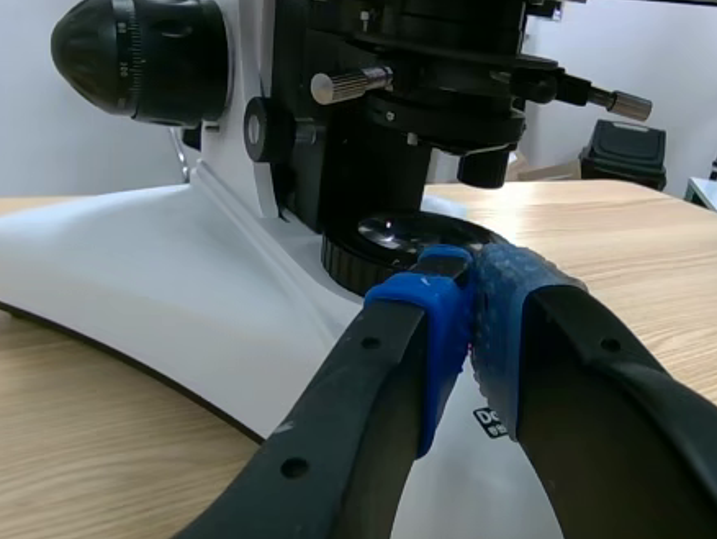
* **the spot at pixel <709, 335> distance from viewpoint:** 15 inches
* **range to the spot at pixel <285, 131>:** 9 inches
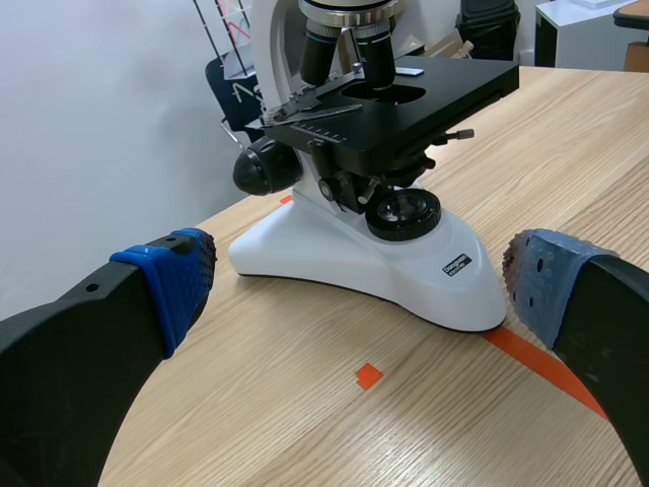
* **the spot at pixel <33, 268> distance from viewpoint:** 45 inches
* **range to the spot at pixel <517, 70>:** 10 inches
